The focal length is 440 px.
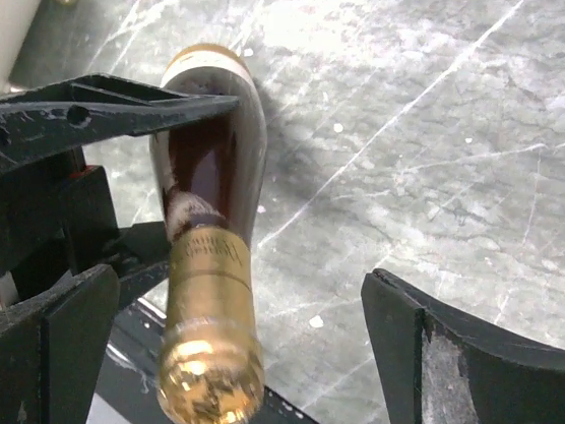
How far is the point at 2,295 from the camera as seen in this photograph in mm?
167

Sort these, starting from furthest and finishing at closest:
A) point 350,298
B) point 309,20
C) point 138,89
point 309,20, point 350,298, point 138,89

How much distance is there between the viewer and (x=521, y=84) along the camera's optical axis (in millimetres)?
317

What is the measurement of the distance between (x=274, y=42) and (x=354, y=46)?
71 millimetres

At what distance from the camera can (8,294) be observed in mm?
170

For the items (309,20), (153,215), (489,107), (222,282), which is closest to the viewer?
(222,282)

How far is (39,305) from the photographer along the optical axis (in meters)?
0.102

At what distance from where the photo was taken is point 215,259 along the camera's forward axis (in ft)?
0.479

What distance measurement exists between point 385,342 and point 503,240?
0.229 metres

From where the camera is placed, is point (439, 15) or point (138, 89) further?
point (439, 15)

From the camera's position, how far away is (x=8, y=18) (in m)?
0.419

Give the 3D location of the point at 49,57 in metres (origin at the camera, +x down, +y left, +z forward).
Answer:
(-0.179, 0.271, 0.497)

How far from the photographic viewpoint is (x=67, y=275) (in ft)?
0.680

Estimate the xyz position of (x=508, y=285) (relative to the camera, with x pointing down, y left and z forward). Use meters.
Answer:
(0.051, -0.157, 0.313)

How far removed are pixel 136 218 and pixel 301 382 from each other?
224 millimetres

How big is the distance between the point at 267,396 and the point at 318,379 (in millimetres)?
50

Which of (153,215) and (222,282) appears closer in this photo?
(222,282)

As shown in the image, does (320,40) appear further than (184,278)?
Yes

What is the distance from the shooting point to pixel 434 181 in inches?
13.19

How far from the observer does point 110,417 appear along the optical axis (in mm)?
433

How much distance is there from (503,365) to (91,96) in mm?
193

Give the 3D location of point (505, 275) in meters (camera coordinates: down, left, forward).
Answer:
(0.044, -0.155, 0.314)
